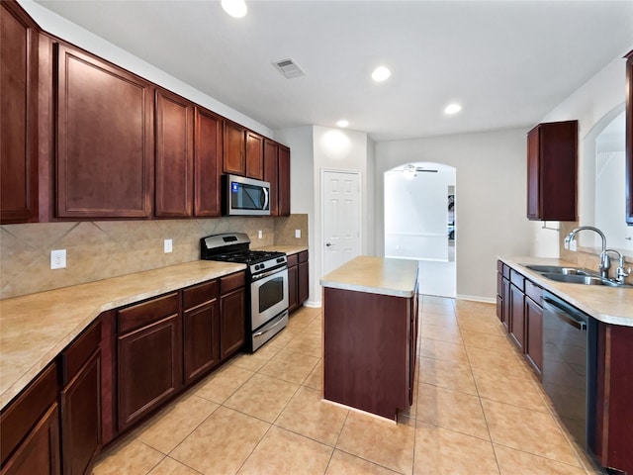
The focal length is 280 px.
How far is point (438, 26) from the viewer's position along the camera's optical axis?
1965 millimetres

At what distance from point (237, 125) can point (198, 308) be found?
208 centimetres

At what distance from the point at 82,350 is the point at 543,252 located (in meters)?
5.00

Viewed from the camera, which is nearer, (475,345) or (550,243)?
(475,345)

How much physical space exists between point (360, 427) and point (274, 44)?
114 inches

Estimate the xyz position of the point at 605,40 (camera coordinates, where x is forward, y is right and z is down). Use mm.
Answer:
(2125, 2234, -1524)

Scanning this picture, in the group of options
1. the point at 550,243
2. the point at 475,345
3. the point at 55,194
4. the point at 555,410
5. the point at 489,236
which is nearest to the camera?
the point at 55,194

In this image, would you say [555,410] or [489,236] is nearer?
[555,410]

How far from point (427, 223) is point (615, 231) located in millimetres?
5945

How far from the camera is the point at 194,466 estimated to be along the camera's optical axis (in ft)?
5.14

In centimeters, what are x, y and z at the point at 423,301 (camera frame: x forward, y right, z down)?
(462, 180, 107)

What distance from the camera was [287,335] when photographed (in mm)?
3281

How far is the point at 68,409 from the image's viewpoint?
1212 mm

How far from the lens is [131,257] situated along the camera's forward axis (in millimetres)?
2322

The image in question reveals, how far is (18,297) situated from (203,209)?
55.0 inches

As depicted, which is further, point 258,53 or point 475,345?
point 475,345

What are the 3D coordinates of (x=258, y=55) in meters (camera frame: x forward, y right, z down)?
(2.34, -0.49, -1.54)

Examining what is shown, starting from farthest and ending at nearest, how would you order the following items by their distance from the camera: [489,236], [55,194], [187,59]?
1. [489,236]
2. [187,59]
3. [55,194]

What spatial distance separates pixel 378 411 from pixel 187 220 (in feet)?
8.12

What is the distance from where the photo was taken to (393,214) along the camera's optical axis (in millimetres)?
9234

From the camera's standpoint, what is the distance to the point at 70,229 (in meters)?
1.93

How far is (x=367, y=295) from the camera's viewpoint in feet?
6.30

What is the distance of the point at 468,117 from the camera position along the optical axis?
3.79 metres
